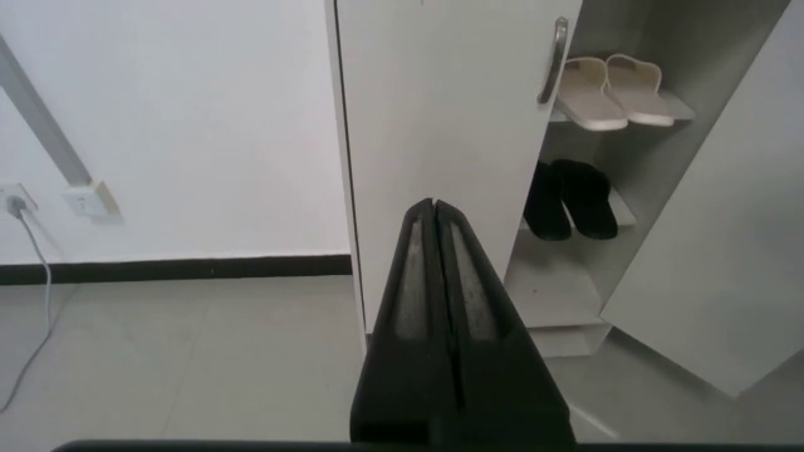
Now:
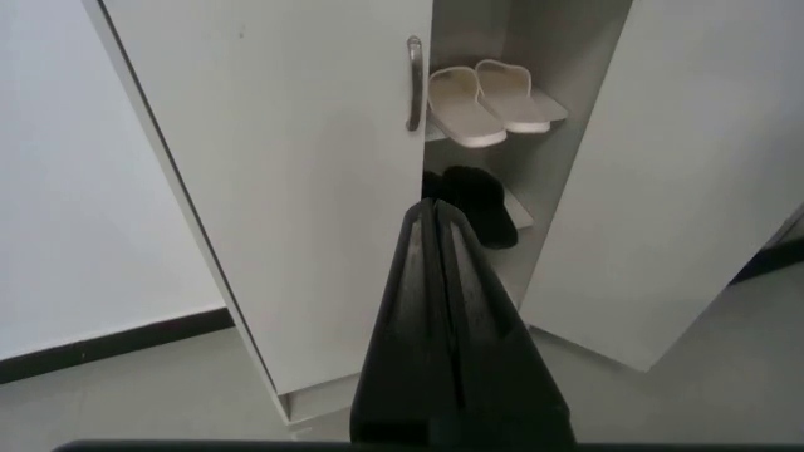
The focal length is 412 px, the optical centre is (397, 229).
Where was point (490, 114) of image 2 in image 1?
[614, 104]
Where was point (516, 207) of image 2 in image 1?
[620, 205]
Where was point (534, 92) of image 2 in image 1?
[662, 90]
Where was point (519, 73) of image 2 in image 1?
[650, 70]
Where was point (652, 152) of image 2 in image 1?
[781, 159]
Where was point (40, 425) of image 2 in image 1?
[176, 319]
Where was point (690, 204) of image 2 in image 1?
out of view
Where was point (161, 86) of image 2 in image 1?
[358, 37]
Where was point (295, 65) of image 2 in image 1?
[461, 33]
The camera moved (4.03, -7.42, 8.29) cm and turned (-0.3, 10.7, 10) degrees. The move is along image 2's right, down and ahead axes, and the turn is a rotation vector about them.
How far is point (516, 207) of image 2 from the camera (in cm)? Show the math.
Same point in image 1: (620, 205)
Lens distortion: small
Corrected for the turn = (620, 205) rotated by (0.3, -10.7, -10) degrees = (522, 176)
Parallax in y = 176 - 207 = -31 px
Pixels from centre = 176 - 229 = -53 px
Depth = (focal length * move down - pixels from centre * move ahead) / parallax = (412 * (-7.42) - (-53) * 8.29) / (-31) = (-3057.04 - (-439.37)) / (-31) = -2617.67 / (-31) = 84.4 cm
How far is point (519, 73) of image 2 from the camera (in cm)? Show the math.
Same point in image 1: (650, 70)
Lens distortion: small
Corrected for the turn = (650, 70) rotated by (0.3, -10.7, -10) degrees = (527, 49)
Parallax in y = 49 - 73 = -24 px
Pixels from centre = 49 - 229 = -180 px
Depth = (focal length * move down - pixels from centre * move ahead) / parallax = (412 * (-7.42) - (-180) * 8.29) / (-24) = (-3057.04 - (-1492.2)) / (-24) = -1564.84 / (-24) = 65.2 cm
